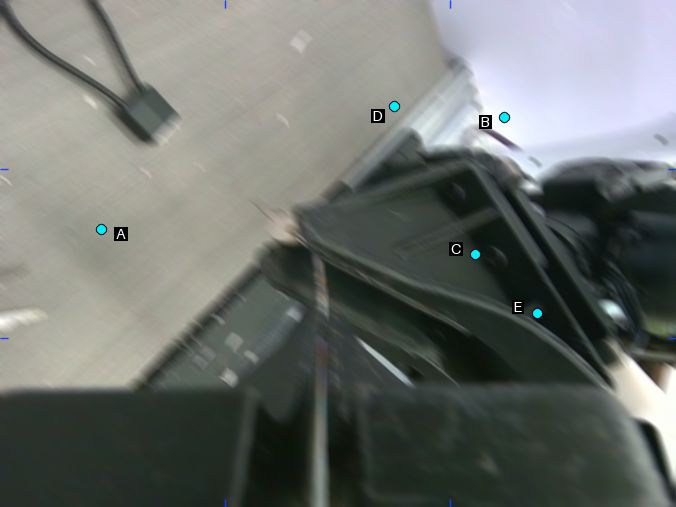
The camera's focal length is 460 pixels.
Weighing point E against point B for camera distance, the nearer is point E.
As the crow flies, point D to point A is 16.1 inches.
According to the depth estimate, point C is 6.8 inches from the camera.
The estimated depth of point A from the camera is 13.2 inches.
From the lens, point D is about 23.8 inches away.
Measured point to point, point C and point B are 27.0 inches apart.
